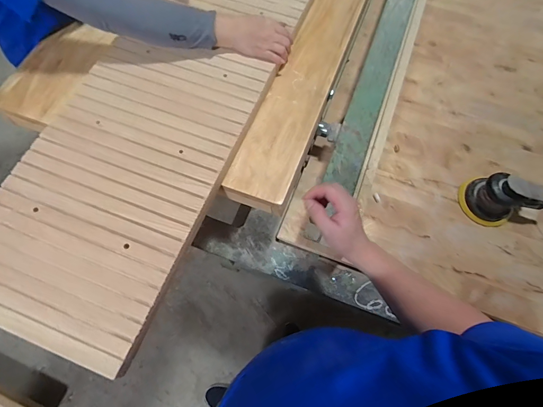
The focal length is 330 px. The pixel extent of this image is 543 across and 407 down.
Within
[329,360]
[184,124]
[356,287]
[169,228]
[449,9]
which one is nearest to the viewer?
[329,360]

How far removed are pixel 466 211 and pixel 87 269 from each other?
0.736 meters

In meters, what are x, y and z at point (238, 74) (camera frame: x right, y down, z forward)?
(-0.061, -0.239, 0.610)

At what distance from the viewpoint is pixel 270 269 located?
0.686m

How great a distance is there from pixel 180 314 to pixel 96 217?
970 millimetres

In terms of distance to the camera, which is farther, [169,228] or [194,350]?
[194,350]

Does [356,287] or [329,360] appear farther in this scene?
[356,287]

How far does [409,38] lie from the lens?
720 mm

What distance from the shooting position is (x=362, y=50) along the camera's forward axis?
34.10 inches

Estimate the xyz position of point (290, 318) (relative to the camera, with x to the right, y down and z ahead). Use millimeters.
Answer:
(80, 474, 1331)

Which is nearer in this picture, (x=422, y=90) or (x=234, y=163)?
(x=234, y=163)

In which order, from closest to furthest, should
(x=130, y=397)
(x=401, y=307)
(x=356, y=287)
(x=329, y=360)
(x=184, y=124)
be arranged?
(x=329, y=360)
(x=401, y=307)
(x=184, y=124)
(x=356, y=287)
(x=130, y=397)

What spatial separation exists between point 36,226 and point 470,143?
0.902 metres

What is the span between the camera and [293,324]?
132.1cm

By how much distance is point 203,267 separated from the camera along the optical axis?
1.425 meters

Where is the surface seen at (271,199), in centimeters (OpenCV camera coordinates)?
(0.1, -0.7, 55.3)

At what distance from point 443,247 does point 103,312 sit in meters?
0.634

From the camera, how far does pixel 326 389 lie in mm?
275

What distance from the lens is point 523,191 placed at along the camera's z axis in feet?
2.063

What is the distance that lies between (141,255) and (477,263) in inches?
25.44

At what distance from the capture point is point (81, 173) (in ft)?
1.778

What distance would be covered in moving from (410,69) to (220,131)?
595 mm

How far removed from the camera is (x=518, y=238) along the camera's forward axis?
2.235ft
